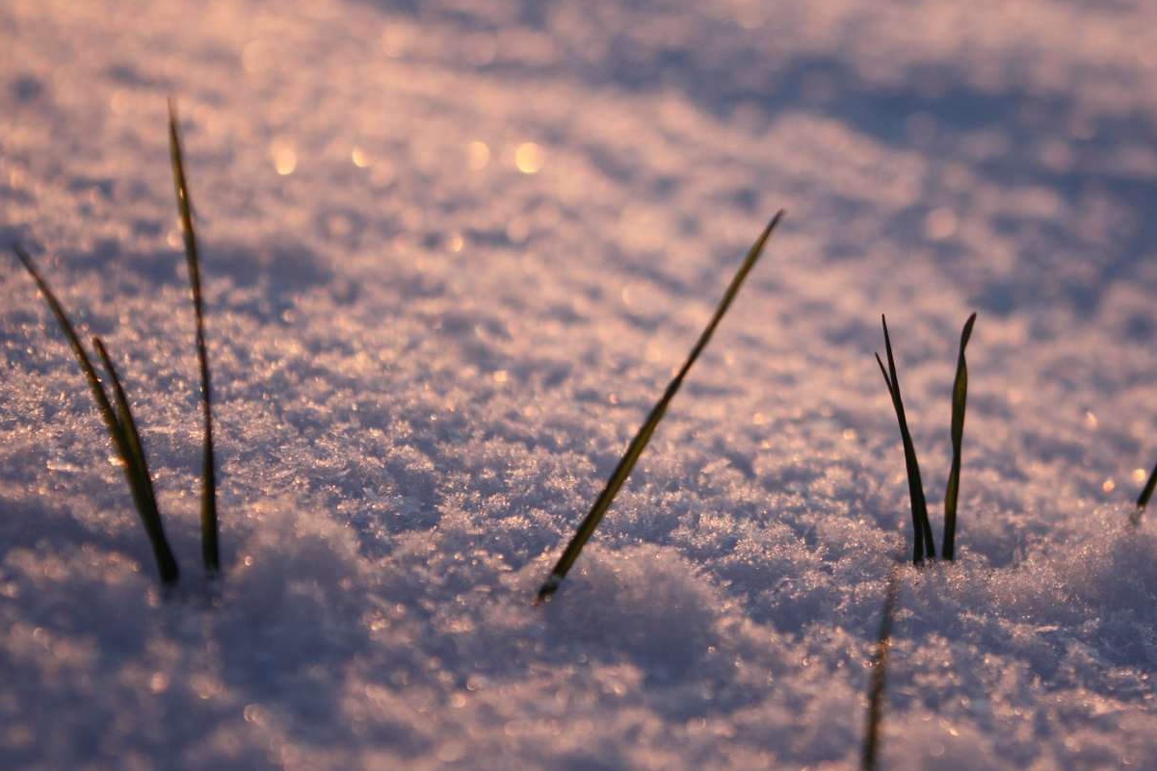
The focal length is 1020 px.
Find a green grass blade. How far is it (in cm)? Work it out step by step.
Position in the image: (196, 286)
Edge pixels: (172, 103), (219, 571)
Size in the image = √((219 − 172)² + (571 − 103)²) = 470 px
Actual size ≈ 6.1 cm
Distance = focal length × actual size / size in the image = 1020 × 6.1 / 470 = 13.2 cm
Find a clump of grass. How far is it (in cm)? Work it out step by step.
Position in the image: (118, 398)
Edge pixels: (169, 99), (169, 585)
Size in the image = 585 − 99 = 486 px
Actual size ≈ 6.2 cm
Distance = focal length × actual size / size in the image = 1020 × 6.2 / 486 = 13.0 cm
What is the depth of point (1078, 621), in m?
0.15
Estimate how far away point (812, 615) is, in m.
0.15
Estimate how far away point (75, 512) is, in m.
0.14
